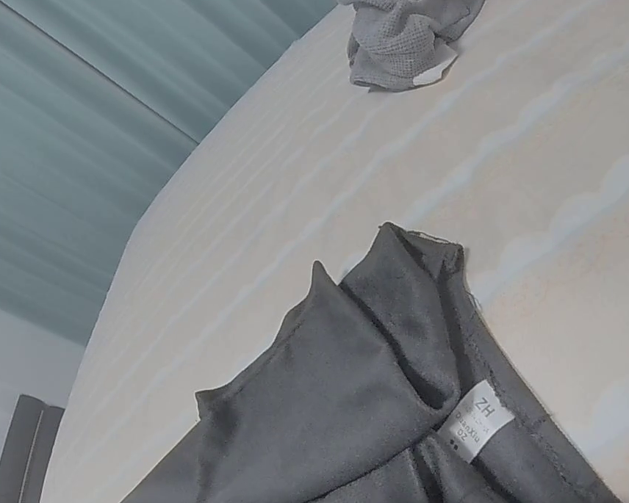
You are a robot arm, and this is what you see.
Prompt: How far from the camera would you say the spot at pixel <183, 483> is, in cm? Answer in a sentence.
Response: The depth is 21.6 centimeters.

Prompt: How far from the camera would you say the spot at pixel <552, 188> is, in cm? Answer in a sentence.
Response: The depth is 15.3 centimeters.

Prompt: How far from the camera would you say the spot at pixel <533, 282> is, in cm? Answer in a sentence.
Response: The depth is 13.6 centimeters.

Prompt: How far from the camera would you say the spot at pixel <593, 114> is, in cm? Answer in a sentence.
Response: The depth is 15.8 centimeters.

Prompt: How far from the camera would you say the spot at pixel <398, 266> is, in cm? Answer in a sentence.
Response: The depth is 17.4 centimeters.

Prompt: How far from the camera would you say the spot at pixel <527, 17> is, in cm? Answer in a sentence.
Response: The depth is 25.9 centimeters.

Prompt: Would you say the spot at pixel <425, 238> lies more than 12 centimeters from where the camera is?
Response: yep

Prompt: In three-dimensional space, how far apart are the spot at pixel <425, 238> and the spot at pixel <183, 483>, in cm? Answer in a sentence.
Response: They're about 21.2 centimeters apart.

